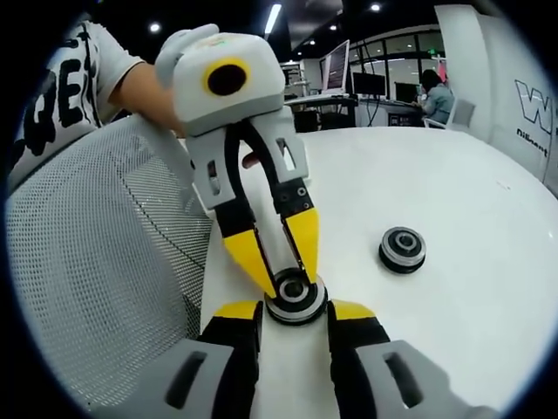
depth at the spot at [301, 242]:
11 cm
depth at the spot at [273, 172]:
12 cm
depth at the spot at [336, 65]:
57 cm
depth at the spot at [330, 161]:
32 cm
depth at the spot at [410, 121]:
146 cm
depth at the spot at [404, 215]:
18 cm
